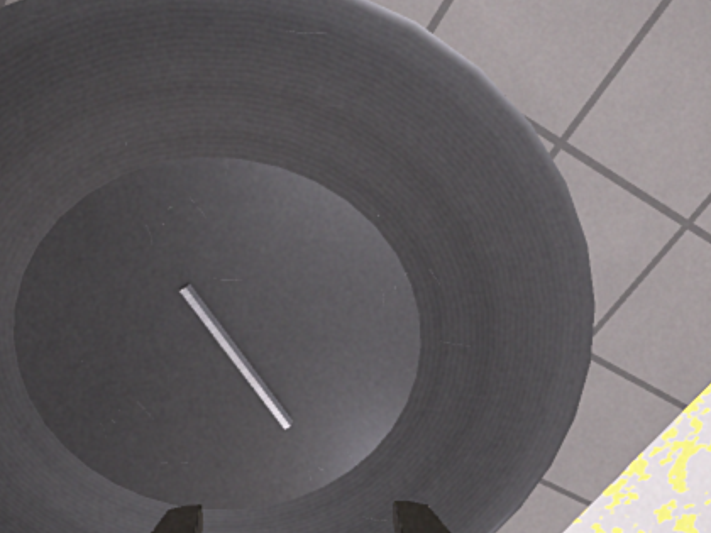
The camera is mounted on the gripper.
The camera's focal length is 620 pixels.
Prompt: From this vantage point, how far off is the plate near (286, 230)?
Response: approximately 20.9 cm

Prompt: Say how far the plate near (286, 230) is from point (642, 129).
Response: approximately 12.1 cm

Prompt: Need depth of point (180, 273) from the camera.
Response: approximately 20.9 cm

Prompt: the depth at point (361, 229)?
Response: approximately 21.2 cm

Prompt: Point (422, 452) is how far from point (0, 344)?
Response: approximately 16.4 cm

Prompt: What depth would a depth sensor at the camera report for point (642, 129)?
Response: approximately 21.6 cm

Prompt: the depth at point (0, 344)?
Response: approximately 20.9 cm

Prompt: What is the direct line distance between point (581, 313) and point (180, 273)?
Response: approximately 13.6 cm

